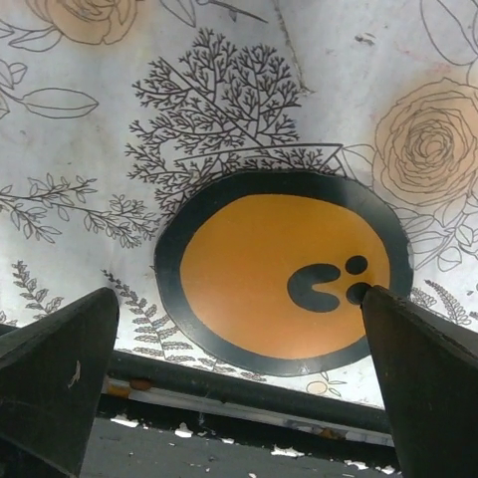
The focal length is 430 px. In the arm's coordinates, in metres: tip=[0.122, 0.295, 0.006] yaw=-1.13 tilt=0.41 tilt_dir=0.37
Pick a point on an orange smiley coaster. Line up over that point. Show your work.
Orange smiley coaster: pixel (278, 244)
Spot straight below the gripper: (240, 293)
Offset right in the picture ≈ 0.013 m
Offset up in the picture ≈ 0.019 m
Picture right, in the arm's axes = (cos(yaw), sin(yaw)) = (cos(-1.13), sin(-1.13)) = (0.427, -0.904)
Picture up, in the arm's axes = (-sin(yaw), cos(yaw)) = (0.904, 0.427)
Move = offset right * picture right + offset up * picture up = 0.013 * (0.427, -0.904) + 0.019 * (0.904, 0.427) = (0.023, -0.004) m
New position = tip + move = (0.122, 0.295) + (0.023, -0.004) = (0.145, 0.291) m
Distance to move = sqrt(0.023^2 + (-0.004)^2) = 0.023 m
Lined up already (within 0.02 m)? 0.023 >= 0.02, so no
